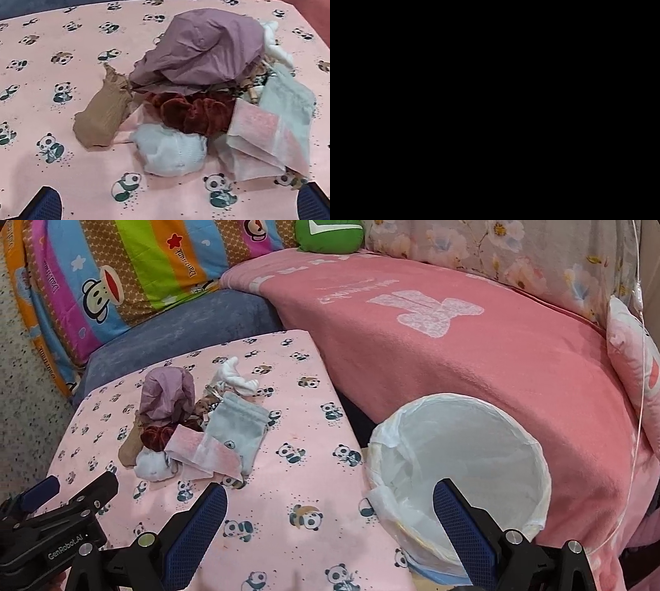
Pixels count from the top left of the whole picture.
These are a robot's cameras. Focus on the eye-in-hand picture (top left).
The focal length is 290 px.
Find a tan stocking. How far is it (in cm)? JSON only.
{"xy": [103, 116], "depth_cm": 27.5}
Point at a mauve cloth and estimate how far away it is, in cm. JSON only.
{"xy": [202, 50], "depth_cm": 23.2}
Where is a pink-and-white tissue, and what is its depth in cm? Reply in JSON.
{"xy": [256, 127], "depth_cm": 22.1}
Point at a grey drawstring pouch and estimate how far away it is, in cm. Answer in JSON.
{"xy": [291, 101], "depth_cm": 28.3}
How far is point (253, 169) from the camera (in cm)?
22.7
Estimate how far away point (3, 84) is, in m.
0.348
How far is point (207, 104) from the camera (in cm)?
23.7
